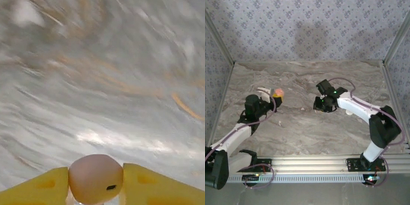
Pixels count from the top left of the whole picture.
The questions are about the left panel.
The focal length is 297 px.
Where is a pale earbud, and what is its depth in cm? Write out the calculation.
Location: (94, 180)
Edges: (74, 196), (116, 161)
Apparent size = √((116 - 74)² + (196 - 161)²) = 55 px
Actual size ≈ 1.5 cm
Distance = focal length · actual size / apparent size = 297 · 1.5 / 55 = 8.1 cm
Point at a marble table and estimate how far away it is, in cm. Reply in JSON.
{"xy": [168, 39], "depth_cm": 16.1}
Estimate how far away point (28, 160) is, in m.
0.225
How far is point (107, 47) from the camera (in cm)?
17.6
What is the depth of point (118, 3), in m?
0.167
